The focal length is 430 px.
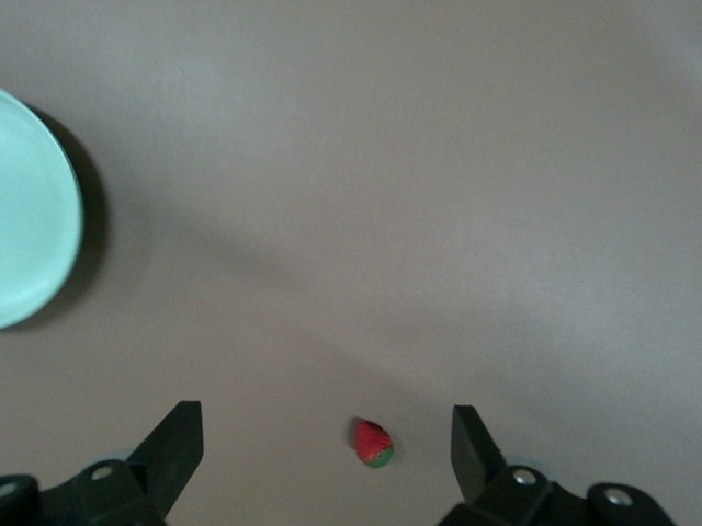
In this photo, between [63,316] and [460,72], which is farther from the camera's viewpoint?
[63,316]

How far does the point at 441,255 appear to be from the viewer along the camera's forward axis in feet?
1.157

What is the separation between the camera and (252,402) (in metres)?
0.369

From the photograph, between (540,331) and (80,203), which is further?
(540,331)

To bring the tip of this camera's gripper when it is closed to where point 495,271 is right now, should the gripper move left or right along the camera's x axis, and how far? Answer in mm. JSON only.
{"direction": "right", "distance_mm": 128}

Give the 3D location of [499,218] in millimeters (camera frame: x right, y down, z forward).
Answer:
(119, -40, 349)

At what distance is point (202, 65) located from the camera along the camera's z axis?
13.27 inches

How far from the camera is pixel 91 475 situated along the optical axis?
0.103 metres

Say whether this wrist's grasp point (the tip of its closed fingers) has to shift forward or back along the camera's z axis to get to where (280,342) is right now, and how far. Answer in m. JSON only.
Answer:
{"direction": "forward", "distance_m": 0.198}

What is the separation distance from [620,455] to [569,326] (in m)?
0.128

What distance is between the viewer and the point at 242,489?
1.242ft

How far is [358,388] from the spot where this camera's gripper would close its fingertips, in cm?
20.7

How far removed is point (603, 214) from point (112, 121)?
409mm

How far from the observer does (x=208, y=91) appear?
33.9cm

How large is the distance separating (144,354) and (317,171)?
21.6 cm

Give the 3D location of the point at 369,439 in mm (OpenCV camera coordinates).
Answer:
(12, 143, 353)

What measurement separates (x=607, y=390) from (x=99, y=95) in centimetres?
49.2

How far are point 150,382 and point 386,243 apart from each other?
9.34 inches

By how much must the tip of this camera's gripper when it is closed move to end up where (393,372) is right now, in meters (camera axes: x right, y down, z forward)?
(0.044, 0.027, 0.200)

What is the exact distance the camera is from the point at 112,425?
0.373 m

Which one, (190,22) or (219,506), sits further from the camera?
(219,506)

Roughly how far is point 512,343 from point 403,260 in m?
0.118

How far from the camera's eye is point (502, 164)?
0.344 meters

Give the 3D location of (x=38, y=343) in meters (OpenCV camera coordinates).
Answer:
(-0.273, 0.066, 0.365)

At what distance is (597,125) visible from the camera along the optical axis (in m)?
0.339
